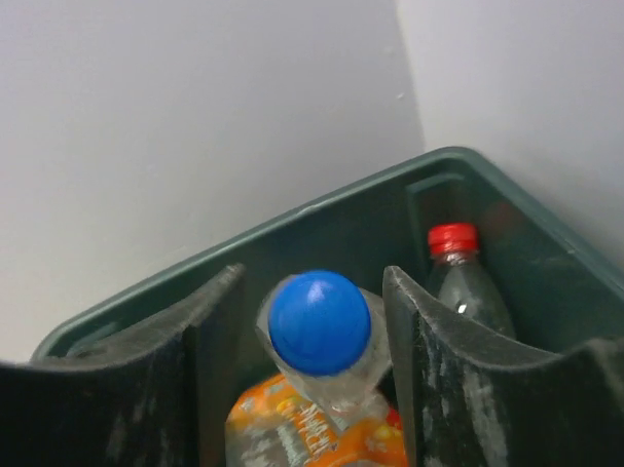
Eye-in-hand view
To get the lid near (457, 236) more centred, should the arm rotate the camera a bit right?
yes

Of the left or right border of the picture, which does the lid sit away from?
left

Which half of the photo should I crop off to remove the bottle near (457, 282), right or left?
right

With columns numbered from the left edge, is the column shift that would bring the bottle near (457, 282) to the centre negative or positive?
negative

